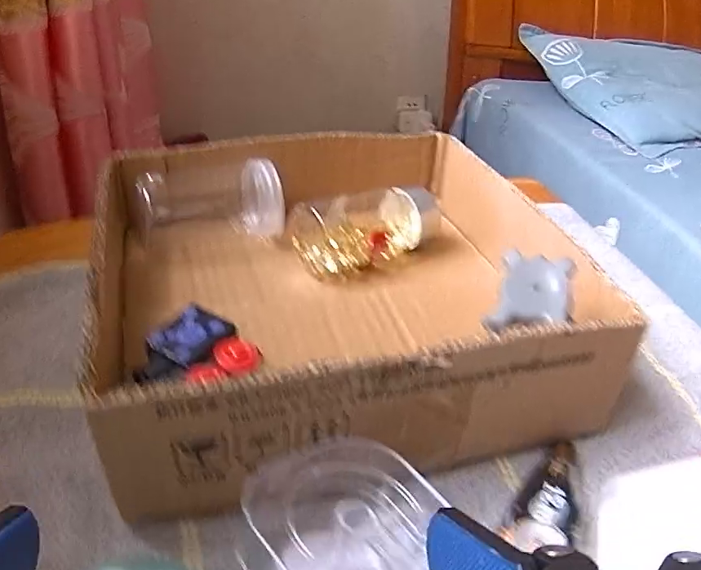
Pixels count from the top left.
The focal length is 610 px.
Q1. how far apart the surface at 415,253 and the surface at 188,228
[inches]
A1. 6.4 inches

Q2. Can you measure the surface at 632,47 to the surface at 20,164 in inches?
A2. 54.6 inches

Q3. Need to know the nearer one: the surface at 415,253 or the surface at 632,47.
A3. the surface at 415,253

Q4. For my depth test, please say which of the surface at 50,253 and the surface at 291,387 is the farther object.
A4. the surface at 50,253

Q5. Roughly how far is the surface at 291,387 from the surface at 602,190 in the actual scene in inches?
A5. 35.0 inches

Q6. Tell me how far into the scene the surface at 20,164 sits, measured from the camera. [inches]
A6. 26.4 inches

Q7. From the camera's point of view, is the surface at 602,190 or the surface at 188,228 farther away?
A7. the surface at 602,190

